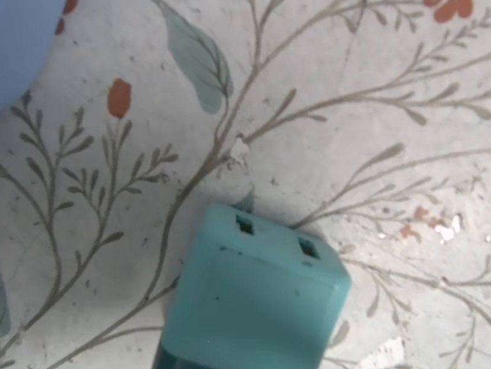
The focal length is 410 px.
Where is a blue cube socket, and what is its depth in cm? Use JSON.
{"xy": [262, 289], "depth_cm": 9.4}
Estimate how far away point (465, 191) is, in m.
0.116
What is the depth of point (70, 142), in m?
0.113
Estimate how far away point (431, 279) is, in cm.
12.4
